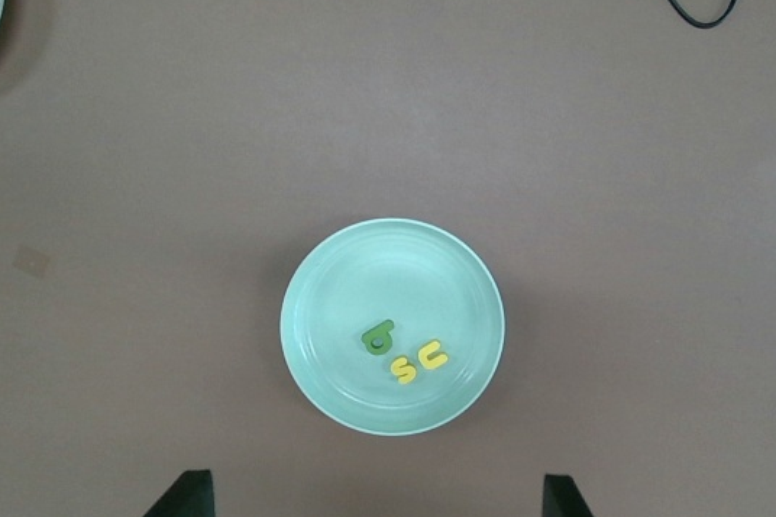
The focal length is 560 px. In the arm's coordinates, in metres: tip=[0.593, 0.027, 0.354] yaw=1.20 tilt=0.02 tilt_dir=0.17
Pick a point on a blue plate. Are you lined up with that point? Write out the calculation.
Blue plate: at (393, 310)
Where the gripper would land: (400, 297)
Error right in the image ≈ -0.007 m
Error up in the image ≈ -0.012 m
Image right, in the arm's axes = (cos(yaw), sin(yaw)) = (cos(1.20), sin(1.20)) = (0.362, 0.932)
Image up, in the arm's axes = (-sin(yaw), cos(yaw)) = (-0.932, 0.362)
Move = error right · image right + error up · image up = -0.007 · (0.362, 0.932) + (-0.012) · (-0.932, 0.362) = (0.009, -0.011) m
New position = tip + move = (0.593, 0.027) + (0.009, -0.011) = (0.602, 0.016) m
Length of the move = √(0.009² + (-0.011)²) = 0.014 m
Lined up (within 0.02 m)? 0.014 < 0.02, so yes
